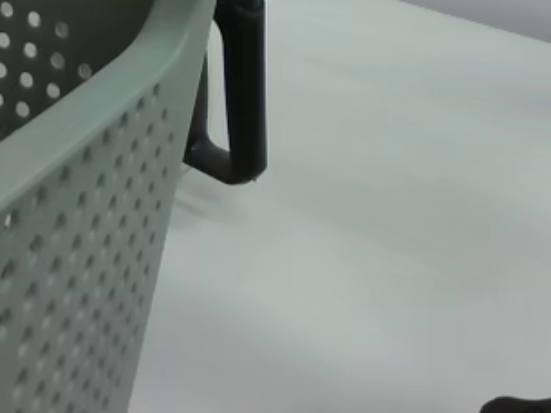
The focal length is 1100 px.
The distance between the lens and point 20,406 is 21.9 cm.
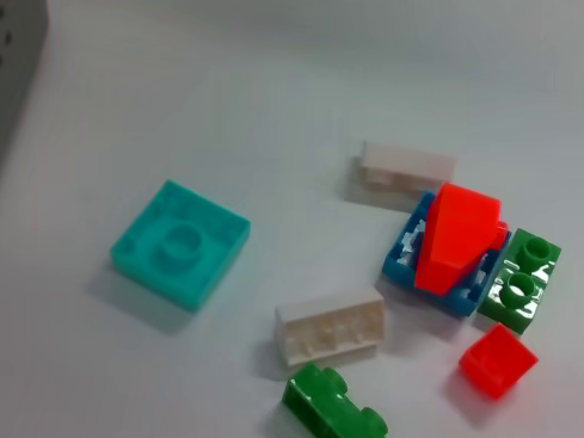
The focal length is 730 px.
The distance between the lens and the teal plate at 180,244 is 22.7 cm.
